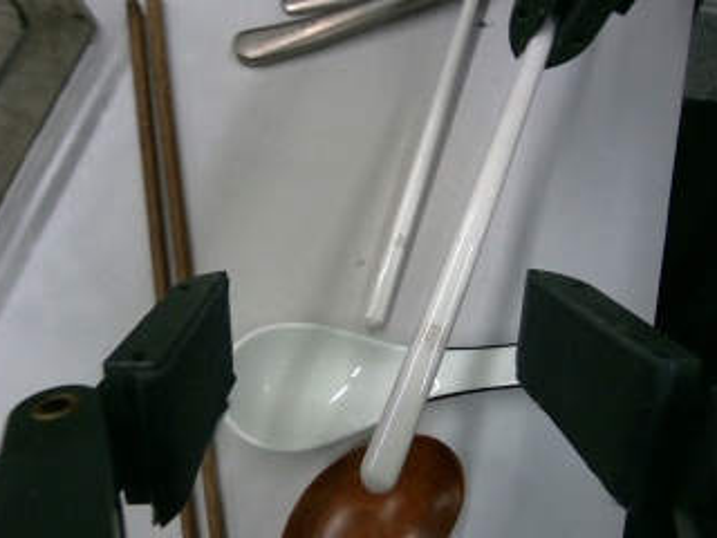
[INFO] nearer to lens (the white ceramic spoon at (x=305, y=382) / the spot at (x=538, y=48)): the spot at (x=538, y=48)
